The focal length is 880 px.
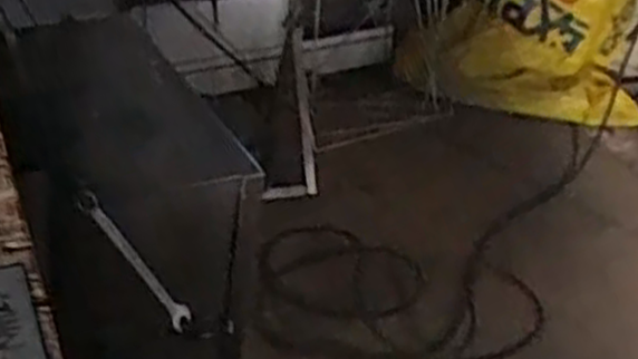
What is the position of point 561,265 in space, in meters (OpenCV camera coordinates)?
(0.426, 0.161, 1.701)

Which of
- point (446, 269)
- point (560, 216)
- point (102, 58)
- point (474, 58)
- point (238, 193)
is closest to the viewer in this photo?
point (238, 193)

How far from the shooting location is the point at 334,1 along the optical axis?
236.9 centimetres

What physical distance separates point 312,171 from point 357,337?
43.0 cm

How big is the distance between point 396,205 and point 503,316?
1.060 ft

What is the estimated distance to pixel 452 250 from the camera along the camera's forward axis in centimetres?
168.8

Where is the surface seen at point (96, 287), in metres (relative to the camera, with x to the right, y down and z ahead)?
(-0.173, 0.084, 0.669)

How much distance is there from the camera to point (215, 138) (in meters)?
0.77

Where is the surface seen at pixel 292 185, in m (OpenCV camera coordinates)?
(-0.054, 0.013, 1.728)

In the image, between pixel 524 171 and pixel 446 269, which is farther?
pixel 524 171

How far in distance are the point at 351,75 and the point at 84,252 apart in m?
1.51

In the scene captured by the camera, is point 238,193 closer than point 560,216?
Yes

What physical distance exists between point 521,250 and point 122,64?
109.2 cm

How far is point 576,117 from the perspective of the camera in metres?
2.04

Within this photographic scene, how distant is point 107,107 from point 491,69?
5.083 feet

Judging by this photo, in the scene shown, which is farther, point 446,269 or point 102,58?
point 446,269

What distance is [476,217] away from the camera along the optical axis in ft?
5.80

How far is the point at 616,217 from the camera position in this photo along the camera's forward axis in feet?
6.01

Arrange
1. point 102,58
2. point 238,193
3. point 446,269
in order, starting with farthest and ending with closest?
point 446,269 > point 102,58 > point 238,193

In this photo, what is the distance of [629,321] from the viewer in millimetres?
1607

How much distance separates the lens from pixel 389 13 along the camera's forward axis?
2.16m

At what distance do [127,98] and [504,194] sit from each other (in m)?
1.21

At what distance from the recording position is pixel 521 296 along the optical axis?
1.62 m
